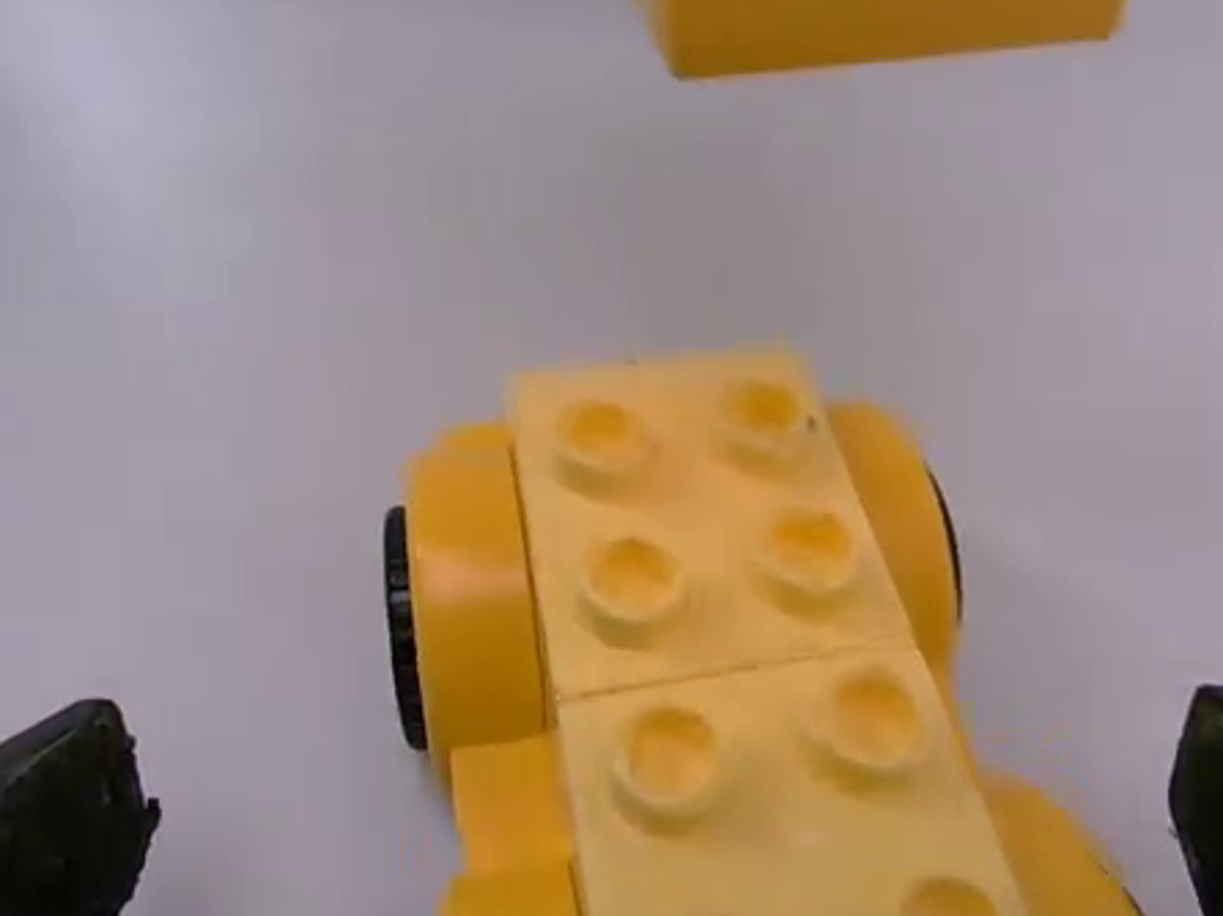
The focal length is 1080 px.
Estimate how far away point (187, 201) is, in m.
0.20
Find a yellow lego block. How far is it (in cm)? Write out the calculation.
Location: (697, 533)
Endpoints: (528, 540), (850, 484)
Apparent size = √((850 − 528)² + (540 − 484)²) = 327 px
True size ≈ 3.2 cm
Depth = focal length × true size ÷ apparent size = 1080 × 3.2 ÷ 327 = 10.6 cm
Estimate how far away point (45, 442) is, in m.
0.16
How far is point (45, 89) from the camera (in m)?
0.22
